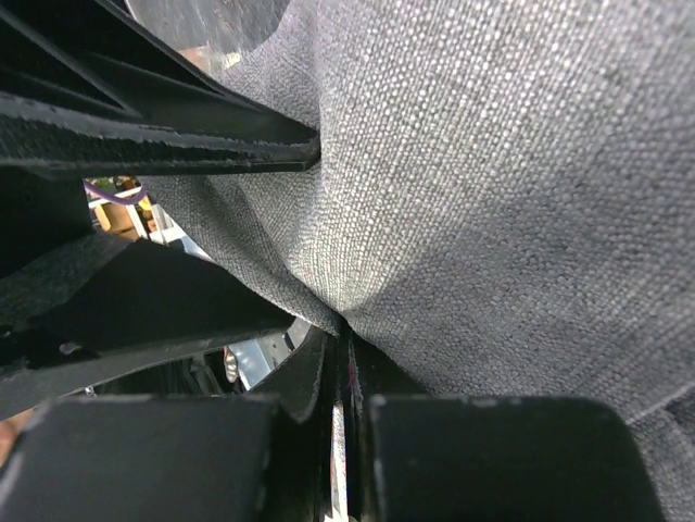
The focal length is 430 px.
the point at x=542, y=308 camera distance - 7.7 cm
the point at x=571, y=248 camera distance - 6.9 cm
the point at x=477, y=54 camera distance - 6.4 cm
the point at x=130, y=77 camera distance - 9.7 cm
